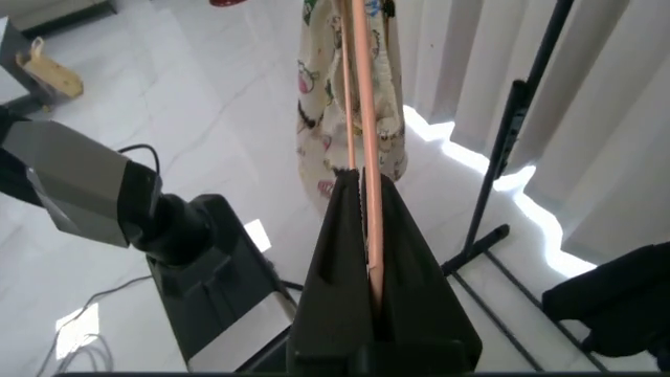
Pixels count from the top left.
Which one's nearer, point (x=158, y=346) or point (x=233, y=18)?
point (x=158, y=346)
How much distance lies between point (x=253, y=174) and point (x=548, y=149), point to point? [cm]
112 cm
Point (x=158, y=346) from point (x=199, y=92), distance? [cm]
133 cm
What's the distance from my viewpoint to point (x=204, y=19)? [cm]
235 cm
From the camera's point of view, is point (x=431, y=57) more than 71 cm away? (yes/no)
yes
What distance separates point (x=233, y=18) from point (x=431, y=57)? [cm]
154 cm
